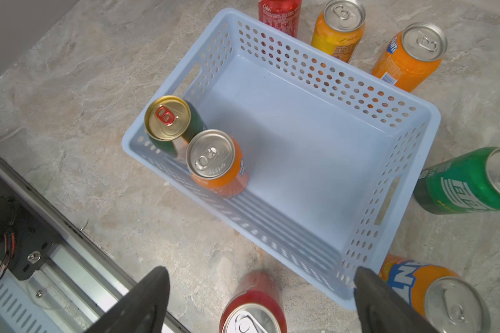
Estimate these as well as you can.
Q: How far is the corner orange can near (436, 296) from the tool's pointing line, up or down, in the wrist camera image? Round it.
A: 10 centimeters down.
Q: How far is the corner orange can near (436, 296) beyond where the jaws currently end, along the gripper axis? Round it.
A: ~6 centimeters.
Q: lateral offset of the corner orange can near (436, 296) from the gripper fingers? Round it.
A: 16 centimeters right.
